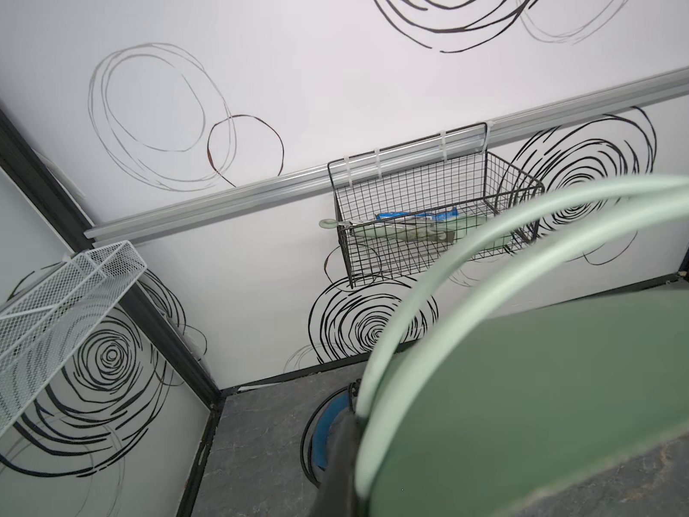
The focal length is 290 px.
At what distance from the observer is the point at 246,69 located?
1.414ft

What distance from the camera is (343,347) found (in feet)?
2.360

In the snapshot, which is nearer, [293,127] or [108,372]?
[293,127]

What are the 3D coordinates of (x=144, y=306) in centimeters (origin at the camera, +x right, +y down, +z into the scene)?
(-38.8, 8.8, 59.8)

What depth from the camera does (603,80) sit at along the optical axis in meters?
0.444

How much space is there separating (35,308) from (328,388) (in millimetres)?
482

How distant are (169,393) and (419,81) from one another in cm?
73.7

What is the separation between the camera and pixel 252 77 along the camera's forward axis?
43.6 centimetres

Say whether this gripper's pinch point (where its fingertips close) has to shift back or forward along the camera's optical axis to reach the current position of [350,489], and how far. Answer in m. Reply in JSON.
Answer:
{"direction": "back", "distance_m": 0.030}

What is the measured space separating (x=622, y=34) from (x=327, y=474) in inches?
26.22

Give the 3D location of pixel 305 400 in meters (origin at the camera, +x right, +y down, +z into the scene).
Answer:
(-0.083, 0.291, 0.637)

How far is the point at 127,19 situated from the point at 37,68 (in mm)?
143

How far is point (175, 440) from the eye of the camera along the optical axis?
0.618m

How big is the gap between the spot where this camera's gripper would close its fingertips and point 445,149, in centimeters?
45.5

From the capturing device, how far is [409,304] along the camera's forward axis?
0.080 m

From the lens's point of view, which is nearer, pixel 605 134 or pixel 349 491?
pixel 349 491

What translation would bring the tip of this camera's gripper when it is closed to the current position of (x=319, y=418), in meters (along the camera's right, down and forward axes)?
(-0.052, 0.230, 0.453)

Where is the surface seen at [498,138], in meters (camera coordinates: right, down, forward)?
(0.257, -0.184, 0.460)

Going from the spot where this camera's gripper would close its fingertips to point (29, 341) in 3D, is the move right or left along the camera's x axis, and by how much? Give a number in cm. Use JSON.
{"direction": "left", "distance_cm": 37.7}

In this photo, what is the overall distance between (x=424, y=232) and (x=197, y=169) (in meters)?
0.386

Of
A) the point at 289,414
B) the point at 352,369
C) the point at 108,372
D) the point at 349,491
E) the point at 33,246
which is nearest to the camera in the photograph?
the point at 349,491

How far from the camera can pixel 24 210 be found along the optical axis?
0.464 meters

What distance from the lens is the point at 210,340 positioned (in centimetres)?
70.1

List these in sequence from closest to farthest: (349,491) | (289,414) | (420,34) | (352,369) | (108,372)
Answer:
(349,491), (420,34), (108,372), (289,414), (352,369)

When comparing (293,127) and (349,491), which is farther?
(293,127)

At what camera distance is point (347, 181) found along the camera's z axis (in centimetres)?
47.5

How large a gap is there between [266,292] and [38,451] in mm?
368
